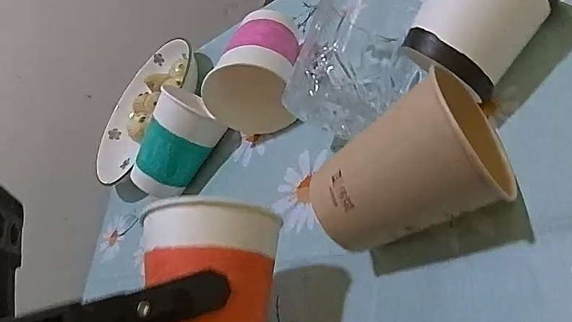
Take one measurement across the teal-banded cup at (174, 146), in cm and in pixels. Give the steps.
Actual size ≈ 5.8 cm
Endpoints: (146, 132), (203, 160)
Size in the image = √((203 − 146)² + (160 − 132)²) = 64 px
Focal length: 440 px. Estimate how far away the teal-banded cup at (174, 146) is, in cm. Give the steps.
Depth = focal length × actual size ÷ size in the image = 440 × 5.8 ÷ 64 = 39.9 cm
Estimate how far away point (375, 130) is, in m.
0.19
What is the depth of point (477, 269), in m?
0.19
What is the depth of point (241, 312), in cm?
19.5
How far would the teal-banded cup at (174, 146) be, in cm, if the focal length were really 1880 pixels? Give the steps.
Depth = focal length × actual size ÷ size in the image = 1880 × 5.8 ÷ 64 = 170.4 cm
